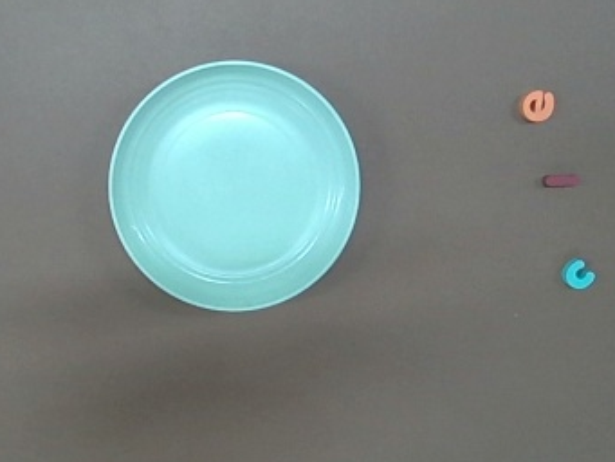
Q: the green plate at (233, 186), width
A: Close to 19.7 centimetres.
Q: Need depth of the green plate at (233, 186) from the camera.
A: Looks like 56.8 centimetres.
